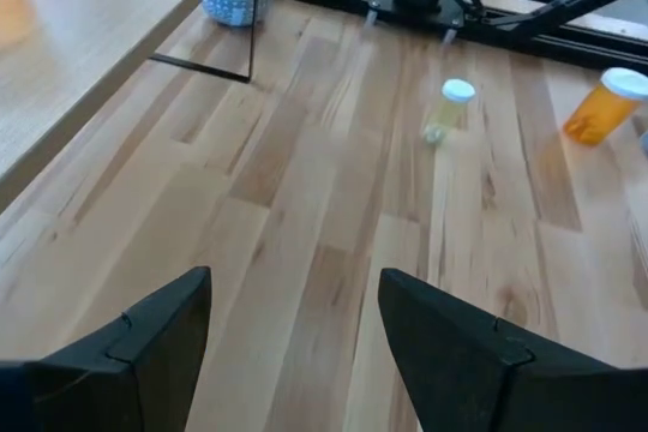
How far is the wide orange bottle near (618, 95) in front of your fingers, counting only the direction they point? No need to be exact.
29 centimetres.
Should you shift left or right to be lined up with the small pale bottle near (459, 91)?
Right.
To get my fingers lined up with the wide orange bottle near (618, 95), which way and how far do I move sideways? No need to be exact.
32 centimetres right.
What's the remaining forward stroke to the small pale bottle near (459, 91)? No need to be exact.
26 centimetres.
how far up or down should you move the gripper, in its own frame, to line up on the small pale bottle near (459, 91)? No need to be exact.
5 centimetres up.
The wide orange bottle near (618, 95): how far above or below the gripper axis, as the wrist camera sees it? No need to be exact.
4 centimetres up.
